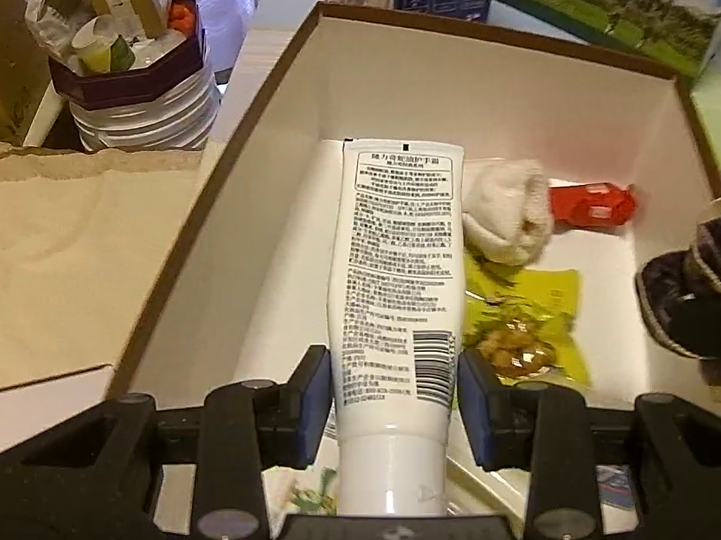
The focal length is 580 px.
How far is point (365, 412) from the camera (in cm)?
13.9
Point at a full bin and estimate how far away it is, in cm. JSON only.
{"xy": [136, 72], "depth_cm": 84.4}
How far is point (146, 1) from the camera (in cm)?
89.9
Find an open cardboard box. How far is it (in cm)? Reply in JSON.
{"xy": [490, 103], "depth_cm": 37.3}
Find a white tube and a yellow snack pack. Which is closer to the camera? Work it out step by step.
White tube: at (398, 273), depth: about 16.1 cm
Yellow snack pack: at (525, 327), depth: about 30.5 cm
Depths: 16.1 < 30.5
Closer: white tube
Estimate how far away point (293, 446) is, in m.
0.099
